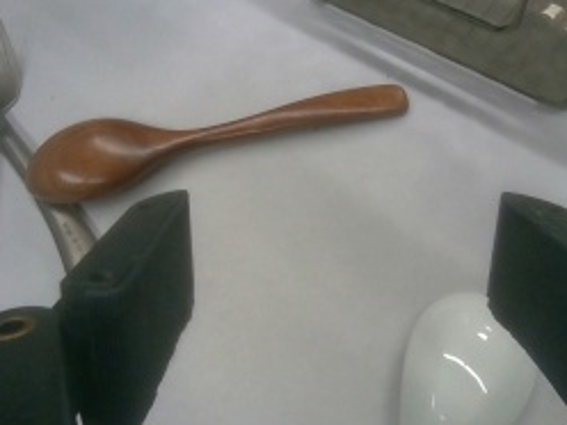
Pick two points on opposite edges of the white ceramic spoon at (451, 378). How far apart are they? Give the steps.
Actual span: about 4.5 cm
Edges: (404, 375), (534, 385)
Apparent span = sqrt((534 - 404)^2 + (385 - 375)^2) = 130 px
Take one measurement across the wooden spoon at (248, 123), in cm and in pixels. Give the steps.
Actual span: about 17.6 cm
Edges: (28, 174), (400, 88)
Apparent span = sqrt((400 - 28)^2 + (174 - 88)^2) = 382 px
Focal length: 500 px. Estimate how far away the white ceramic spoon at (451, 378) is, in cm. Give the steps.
Distance from the camera = focal length * actual span / apparent span = 500 * 4.5 / 130 = 17.3 cm
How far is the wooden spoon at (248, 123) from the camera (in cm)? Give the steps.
Distance from the camera = focal length * actual span / apparent span = 500 * 17.6 / 382 = 23.0 cm
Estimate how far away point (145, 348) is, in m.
0.073
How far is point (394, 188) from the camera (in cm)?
21.7
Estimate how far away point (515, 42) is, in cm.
20.6
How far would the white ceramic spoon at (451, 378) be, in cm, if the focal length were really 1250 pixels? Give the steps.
Distance from the camera = focal length * actual span / apparent span = 1250 * 4.5 / 130 = 43.3 cm
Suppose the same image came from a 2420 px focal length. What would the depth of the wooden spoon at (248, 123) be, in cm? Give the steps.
Distance from the camera = focal length * actual span / apparent span = 2420 * 17.6 / 382 = 111.5 cm
